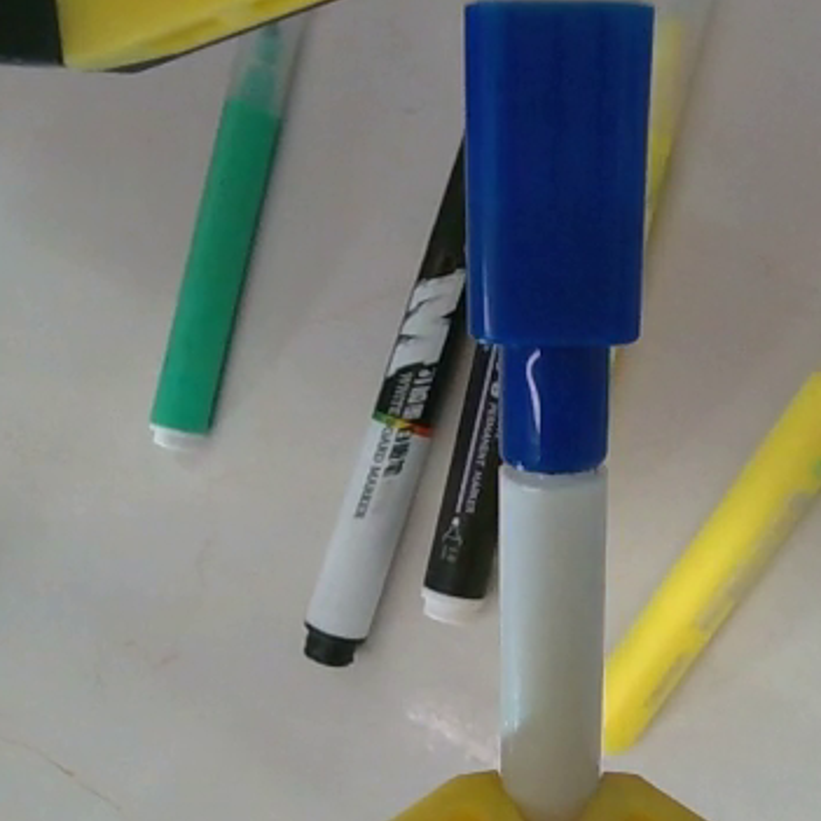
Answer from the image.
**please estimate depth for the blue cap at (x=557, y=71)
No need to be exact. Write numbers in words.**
seven centimetres

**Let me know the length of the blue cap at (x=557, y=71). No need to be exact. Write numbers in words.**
three centimetres

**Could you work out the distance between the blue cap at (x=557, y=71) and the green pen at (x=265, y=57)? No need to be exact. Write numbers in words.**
twenty-three centimetres

